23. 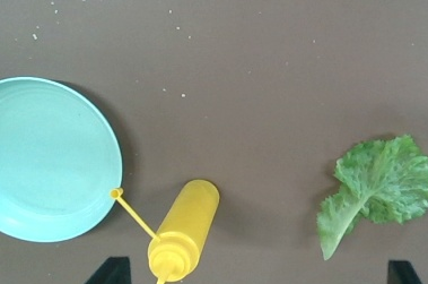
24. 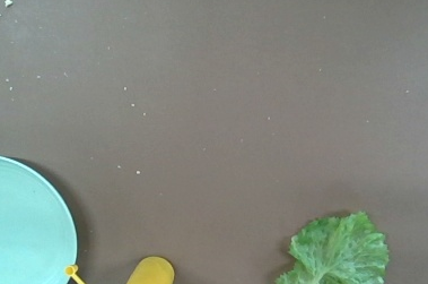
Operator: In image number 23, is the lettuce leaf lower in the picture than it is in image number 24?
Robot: no
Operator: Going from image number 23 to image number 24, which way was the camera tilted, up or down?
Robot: up
